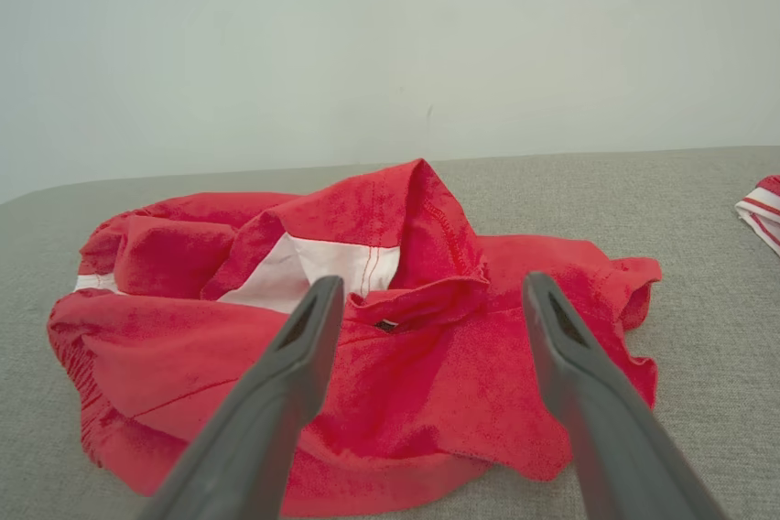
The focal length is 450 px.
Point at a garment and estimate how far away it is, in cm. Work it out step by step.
Pixel: (374, 342)
Endpoints: (335, 183), (387, 511)
Size in the image = √((387 − 335)² + (511 − 183)²) = 332 px
Real size ≈ 15.3 cm
Depth = focal length × real size ÷ size in the image = 450 × 15.3 ÷ 332 = 20.7 cm
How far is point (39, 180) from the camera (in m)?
0.763
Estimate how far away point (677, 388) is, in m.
0.209
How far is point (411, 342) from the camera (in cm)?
19.3
